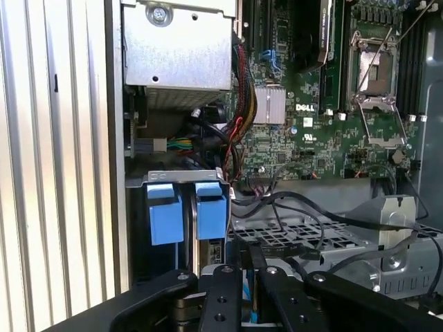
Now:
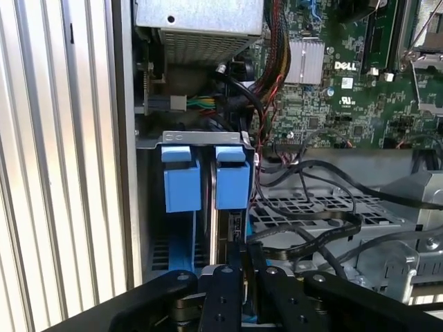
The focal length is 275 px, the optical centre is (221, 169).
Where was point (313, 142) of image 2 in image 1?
[282, 175]
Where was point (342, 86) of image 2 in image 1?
[304, 125]
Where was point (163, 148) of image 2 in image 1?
[148, 186]
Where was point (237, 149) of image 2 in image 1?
[214, 184]
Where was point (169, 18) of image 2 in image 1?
[154, 78]
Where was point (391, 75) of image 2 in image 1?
[344, 115]
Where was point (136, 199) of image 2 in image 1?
[125, 233]
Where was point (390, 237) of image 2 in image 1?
[357, 258]
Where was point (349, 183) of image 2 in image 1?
[318, 211]
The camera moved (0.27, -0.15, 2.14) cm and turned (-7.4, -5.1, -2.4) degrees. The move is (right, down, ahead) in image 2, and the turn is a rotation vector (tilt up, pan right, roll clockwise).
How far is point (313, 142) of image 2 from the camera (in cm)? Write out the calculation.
Match in image 1: (282, 175)
Lens distortion: small
Without the rotation = (282, 175) rotated by (7.4, 5.1, 2.4) degrees = (309, 142)
Disparity in x = 309 − 313 = -4 px, too small to triangulate
Estimated depth ≈ 31.4 cm
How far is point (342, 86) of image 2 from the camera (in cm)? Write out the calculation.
Match in image 1: (304, 125)
Lens distortion: small
Without the rotation = (304, 125) rotated by (7.4, 5.1, 2.4) degrees = (337, 90)
Disparity in x = 337 − 342 = -5 px, too small to triangulate
Estimated depth ≈ 30.3 cm
